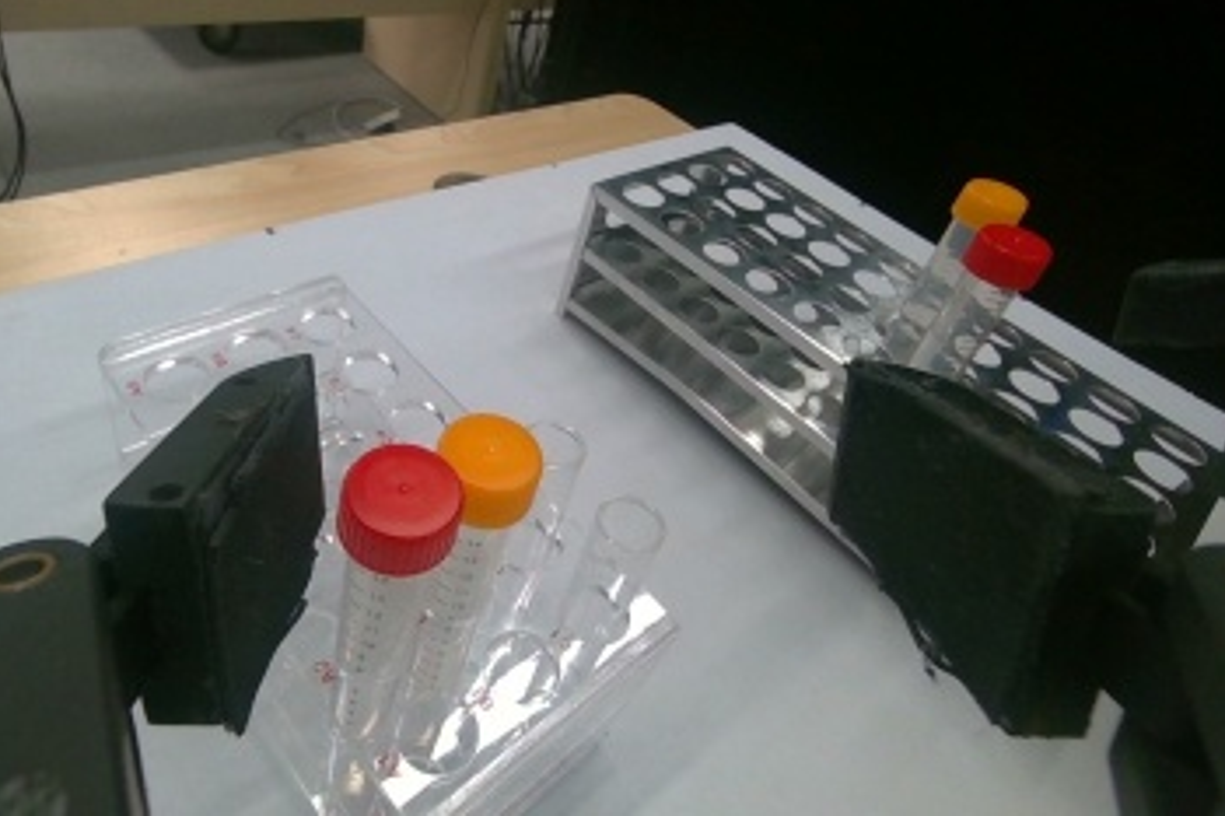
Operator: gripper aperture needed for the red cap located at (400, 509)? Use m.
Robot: 0.020 metres
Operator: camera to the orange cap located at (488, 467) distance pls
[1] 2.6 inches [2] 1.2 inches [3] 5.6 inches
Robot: [3]
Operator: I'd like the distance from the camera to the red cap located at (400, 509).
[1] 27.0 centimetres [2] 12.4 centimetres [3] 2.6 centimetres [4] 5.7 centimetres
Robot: [2]
